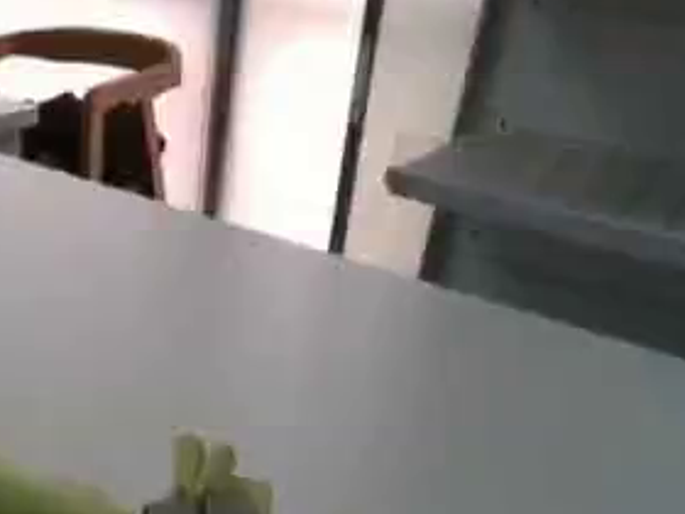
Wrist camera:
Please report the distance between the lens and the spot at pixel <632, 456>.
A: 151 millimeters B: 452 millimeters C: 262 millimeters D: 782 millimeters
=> B: 452 millimeters
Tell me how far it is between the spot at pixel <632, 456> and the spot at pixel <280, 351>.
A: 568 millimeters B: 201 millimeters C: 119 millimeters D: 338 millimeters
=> B: 201 millimeters
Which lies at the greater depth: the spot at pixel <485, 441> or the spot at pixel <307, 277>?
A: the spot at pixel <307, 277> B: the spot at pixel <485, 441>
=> A: the spot at pixel <307, 277>
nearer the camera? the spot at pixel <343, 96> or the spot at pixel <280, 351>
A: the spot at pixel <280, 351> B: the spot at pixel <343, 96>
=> A: the spot at pixel <280, 351>
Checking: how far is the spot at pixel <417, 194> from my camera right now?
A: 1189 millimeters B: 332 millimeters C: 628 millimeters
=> A: 1189 millimeters
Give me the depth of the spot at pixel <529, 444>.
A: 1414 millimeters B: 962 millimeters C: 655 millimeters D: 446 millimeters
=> D: 446 millimeters
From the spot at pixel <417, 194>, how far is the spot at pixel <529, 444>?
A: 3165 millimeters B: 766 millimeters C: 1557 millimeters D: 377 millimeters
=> B: 766 millimeters
